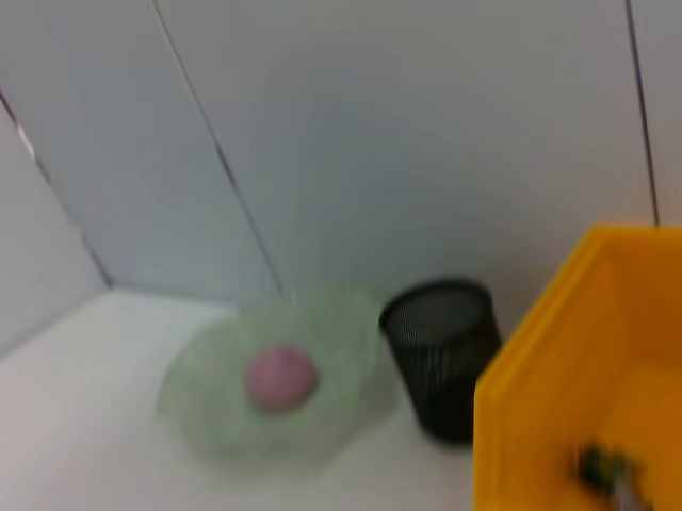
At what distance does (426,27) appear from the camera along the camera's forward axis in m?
0.441

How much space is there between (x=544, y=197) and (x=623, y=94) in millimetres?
95

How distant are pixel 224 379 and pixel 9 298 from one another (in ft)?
1.488

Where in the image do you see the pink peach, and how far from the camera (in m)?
[280,379], 0.565 m

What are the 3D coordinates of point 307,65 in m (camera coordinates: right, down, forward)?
(-0.033, -0.155, 0.522)

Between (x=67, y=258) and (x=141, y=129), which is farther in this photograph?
(x=67, y=258)

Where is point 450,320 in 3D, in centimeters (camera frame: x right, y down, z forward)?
(7.4, 4.6, 46.8)

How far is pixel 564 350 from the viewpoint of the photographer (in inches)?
16.29

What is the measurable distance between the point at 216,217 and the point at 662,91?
482mm

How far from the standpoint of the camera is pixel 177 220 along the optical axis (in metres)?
0.784

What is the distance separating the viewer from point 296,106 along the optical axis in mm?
554

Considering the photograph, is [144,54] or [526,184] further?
[144,54]

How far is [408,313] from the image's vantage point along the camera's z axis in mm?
479

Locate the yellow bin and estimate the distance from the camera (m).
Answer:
(565,415), 0.425 m

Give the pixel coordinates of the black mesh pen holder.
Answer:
[443,358]

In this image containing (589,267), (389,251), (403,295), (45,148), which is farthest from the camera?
(45,148)

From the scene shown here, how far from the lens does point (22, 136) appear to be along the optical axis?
89.7 cm

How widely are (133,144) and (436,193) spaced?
396mm

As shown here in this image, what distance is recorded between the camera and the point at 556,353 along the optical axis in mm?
407

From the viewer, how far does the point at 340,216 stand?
1.976 ft
